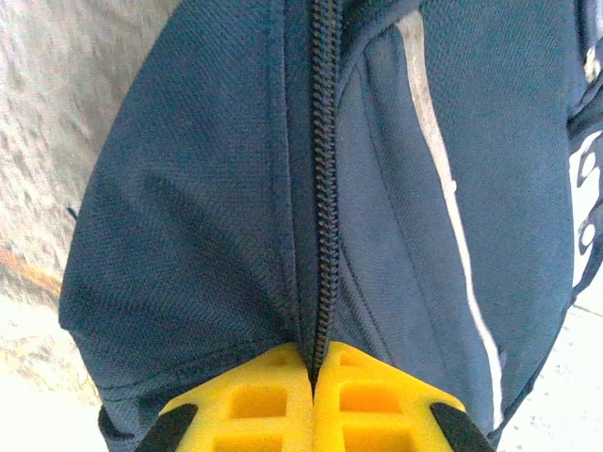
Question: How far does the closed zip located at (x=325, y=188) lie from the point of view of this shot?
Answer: 7 cm

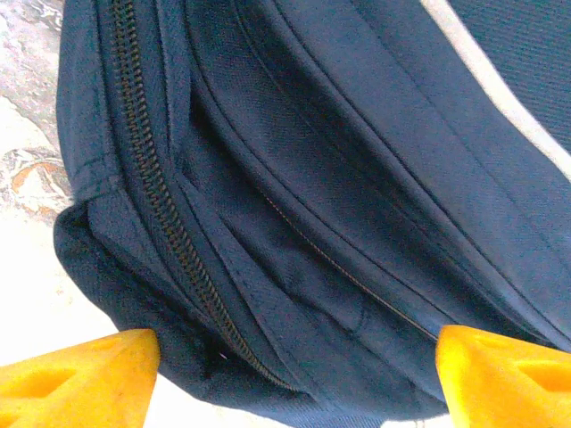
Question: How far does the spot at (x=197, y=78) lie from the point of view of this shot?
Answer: 10 cm

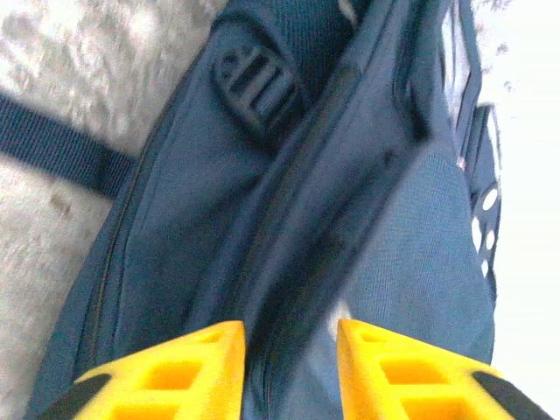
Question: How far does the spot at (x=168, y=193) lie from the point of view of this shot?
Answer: 14 cm

